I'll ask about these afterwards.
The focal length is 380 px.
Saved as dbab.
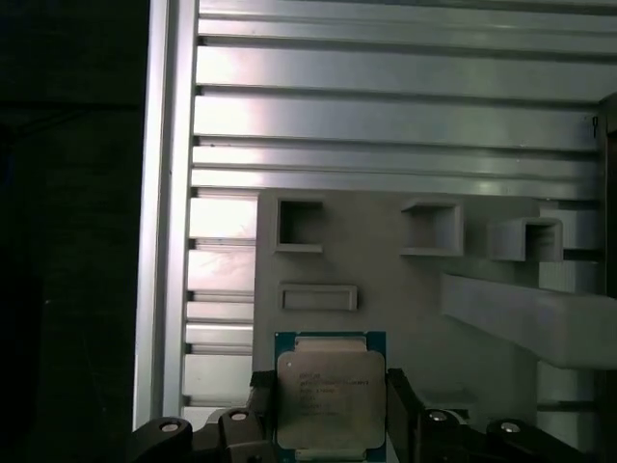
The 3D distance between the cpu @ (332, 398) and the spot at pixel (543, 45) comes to 32.2 centimetres.
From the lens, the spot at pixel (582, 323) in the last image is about 15.1 centimetres away.
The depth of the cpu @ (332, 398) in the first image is 14.8 centimetres.
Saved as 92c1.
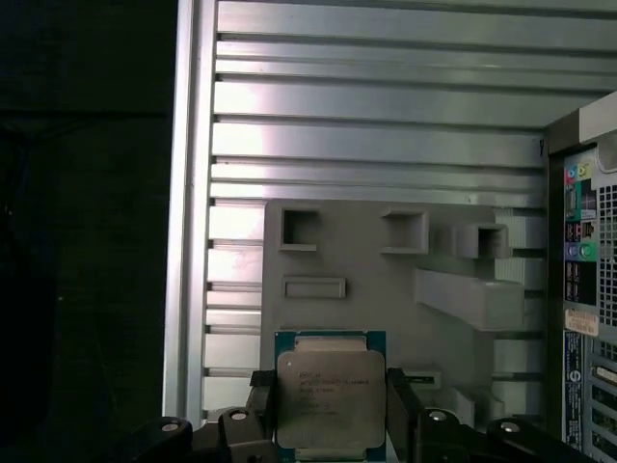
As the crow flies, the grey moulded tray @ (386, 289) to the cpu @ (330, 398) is 21.7 centimetres.
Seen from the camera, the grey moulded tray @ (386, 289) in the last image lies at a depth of 35.7 centimetres.
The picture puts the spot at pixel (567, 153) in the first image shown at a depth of 30.4 centimetres.
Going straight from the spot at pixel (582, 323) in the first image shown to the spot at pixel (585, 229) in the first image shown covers 19.2 centimetres.
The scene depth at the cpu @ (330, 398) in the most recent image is 15.0 centimetres.
